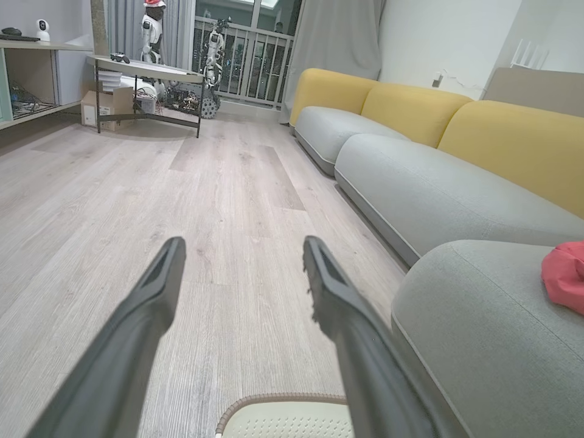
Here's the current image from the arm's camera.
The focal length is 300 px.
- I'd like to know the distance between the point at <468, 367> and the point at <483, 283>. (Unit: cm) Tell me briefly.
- The straight-line distance between the point at <468, 367> and the point at <483, 283> is 15 cm.
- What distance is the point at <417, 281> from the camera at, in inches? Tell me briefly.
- Along the camera's viewing axis, the point at <417, 281> is 28 in out.
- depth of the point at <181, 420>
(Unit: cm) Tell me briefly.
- The distance between the lens and the point at <181, 420> is 53 cm.
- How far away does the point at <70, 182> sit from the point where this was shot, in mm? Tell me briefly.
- Relative to the camera, the point at <70, 182> sits at a depth of 1196 mm.
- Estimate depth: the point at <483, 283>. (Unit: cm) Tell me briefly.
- Measured from the camera, the point at <483, 283> is 59 cm away.
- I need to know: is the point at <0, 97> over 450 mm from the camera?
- Yep.
